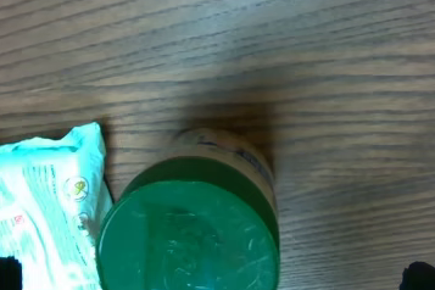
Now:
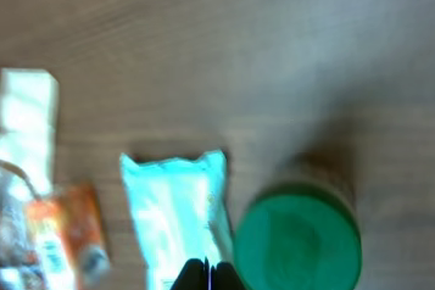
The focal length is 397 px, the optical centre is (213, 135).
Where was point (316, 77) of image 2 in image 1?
[215, 16]
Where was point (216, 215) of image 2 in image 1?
[96, 206]
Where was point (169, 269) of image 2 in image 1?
[40, 283]
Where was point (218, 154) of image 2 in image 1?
[93, 128]
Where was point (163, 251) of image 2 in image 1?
[29, 260]
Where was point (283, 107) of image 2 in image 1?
[176, 59]
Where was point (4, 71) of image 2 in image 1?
out of view
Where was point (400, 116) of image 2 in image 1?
[323, 63]
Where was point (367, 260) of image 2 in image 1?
[291, 246]
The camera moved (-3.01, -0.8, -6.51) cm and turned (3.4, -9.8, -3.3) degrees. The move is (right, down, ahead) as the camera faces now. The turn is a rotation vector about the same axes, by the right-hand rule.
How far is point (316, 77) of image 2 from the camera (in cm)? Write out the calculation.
In image 1: (215, 16)
Lens distortion: small
Corrected for the turn = (215, 16) rotated by (-3.4, 9.8, 3.3) degrees = (289, 42)
Shift in y = 42 - 77 = -35 px
Pixels from centre = 42 - 135 = -93 px
Depth = (focal length * move down - pixels from centre * move ahead) / shift = (397 * (-0.8) - (-93) * (-6.51)) / (-35) = (-317.6 - 605.43) / (-35) = -923.03 / (-35) = 26.4 cm
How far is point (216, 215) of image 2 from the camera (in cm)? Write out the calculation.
In image 1: (96, 206)
Lens distortion: small
Corrected for the turn = (96, 206) rotated by (-3.4, 9.8, 3.3) degrees = (162, 223)
Shift in x = 162 - 216 = -54 px
Pixels from centre = 162 - 213 = -51 px
Depth = (focal length * move right - pixels from centre * move ahead) / shift = (397 * (-3.01) - (-51) * (-6.51)) / (-54) = (-1194.97 - 332.01) / (-54) = -1526.98 / (-54) = 28.3 cm
